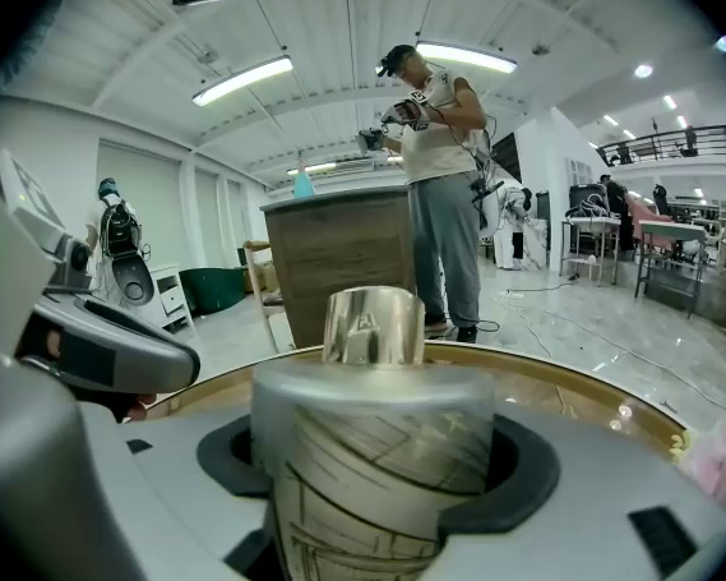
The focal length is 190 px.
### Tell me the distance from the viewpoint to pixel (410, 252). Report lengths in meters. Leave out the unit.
0.614

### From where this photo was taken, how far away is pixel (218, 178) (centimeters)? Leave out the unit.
312.6

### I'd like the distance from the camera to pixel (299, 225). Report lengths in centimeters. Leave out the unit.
59.0

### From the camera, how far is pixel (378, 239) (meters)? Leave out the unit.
0.604

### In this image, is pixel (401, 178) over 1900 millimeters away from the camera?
yes

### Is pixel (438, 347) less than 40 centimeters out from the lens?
yes

